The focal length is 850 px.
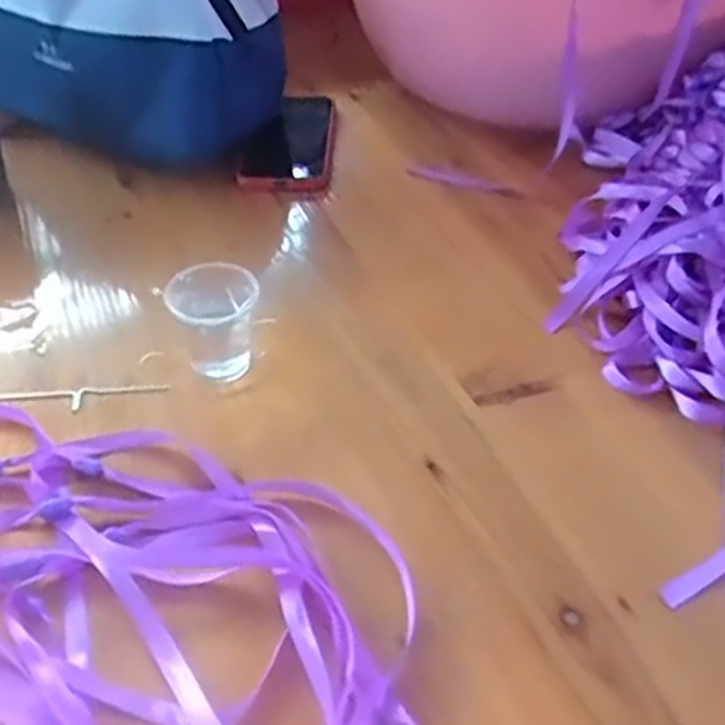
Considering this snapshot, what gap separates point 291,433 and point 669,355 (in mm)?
216

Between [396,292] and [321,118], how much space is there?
0.797 feet

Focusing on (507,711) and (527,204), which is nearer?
(507,711)

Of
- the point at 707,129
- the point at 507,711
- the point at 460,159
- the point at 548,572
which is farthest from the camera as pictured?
the point at 460,159

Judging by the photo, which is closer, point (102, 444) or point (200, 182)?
point (102, 444)

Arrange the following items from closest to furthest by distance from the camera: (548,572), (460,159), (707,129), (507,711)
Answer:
1. (507,711)
2. (548,572)
3. (707,129)
4. (460,159)

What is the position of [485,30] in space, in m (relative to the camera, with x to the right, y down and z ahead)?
(0.091, -0.247, 0.628)

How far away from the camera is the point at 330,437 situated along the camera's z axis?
1.480 ft

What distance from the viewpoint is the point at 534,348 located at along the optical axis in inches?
20.07

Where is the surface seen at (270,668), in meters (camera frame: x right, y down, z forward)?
(-0.038, 0.125, 0.348)

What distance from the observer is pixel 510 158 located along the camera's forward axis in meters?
0.673

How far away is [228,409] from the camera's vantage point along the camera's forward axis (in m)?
0.464

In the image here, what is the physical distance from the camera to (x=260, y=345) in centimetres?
50.2

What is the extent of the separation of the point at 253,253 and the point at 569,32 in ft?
0.857

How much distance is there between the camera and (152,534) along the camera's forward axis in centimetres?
39.4

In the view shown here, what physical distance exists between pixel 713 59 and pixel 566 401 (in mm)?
317

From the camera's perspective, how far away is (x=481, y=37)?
0.636 meters

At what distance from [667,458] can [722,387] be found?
0.176ft

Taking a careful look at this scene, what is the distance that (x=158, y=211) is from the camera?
612 millimetres

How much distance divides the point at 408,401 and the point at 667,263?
18.0 centimetres

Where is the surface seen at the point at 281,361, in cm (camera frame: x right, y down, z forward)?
(-4.8, -0.1, 49.5)

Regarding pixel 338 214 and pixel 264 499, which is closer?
pixel 264 499

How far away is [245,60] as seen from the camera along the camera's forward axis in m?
0.623
